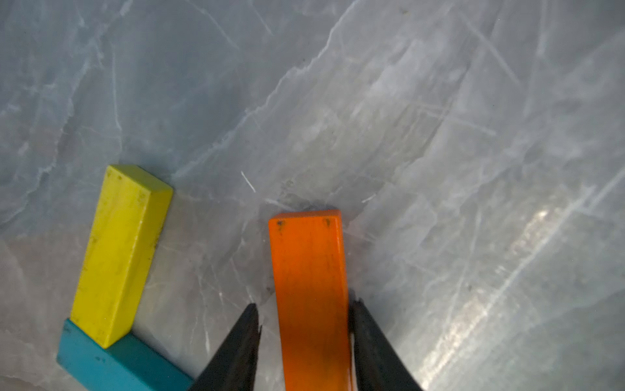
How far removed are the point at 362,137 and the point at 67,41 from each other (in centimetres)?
17.9

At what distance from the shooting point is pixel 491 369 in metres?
0.086

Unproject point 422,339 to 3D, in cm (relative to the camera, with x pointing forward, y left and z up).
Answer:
(9.1, -4.9, -5.8)

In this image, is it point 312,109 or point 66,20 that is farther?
point 66,20

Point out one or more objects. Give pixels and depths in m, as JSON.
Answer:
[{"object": "orange block", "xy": [309, 287], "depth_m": 0.085}]

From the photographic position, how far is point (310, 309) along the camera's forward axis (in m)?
0.086

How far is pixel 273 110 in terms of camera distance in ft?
0.330

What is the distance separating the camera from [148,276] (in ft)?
0.413

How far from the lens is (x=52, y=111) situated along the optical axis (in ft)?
0.446

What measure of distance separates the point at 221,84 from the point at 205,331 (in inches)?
4.73

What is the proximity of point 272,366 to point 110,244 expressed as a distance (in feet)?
0.330

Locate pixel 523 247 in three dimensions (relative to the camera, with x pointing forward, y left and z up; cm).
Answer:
(8.0, -8.0, -1.9)

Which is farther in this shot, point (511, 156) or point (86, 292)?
point (86, 292)

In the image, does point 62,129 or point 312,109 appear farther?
point 62,129

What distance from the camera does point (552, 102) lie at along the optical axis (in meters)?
0.076

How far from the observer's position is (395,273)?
92mm

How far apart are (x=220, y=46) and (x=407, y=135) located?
9.4 cm

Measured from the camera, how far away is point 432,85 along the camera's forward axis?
84mm
